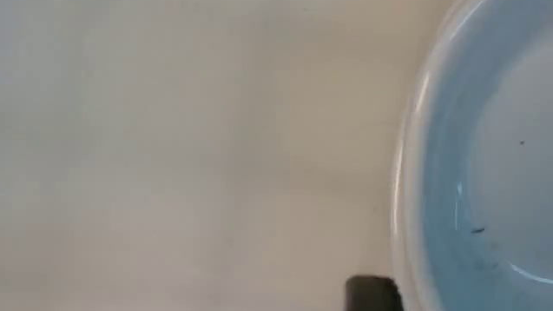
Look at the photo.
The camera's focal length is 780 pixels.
the surface at (512, 187) distance from viewpoint (centimeters) ... 21.0
measured depth of the surface at (0, 97) (centimeters) ... 20.4
estimated 3D distance, the surface at (0, 97) to the surface at (260, 36) (centimeters) ... 7.0
camera range to the surface at (32, 48) (centimeters) ... 20.2
distance the surface at (32, 48) to the surface at (493, 34) (centimeters) ... 11.7
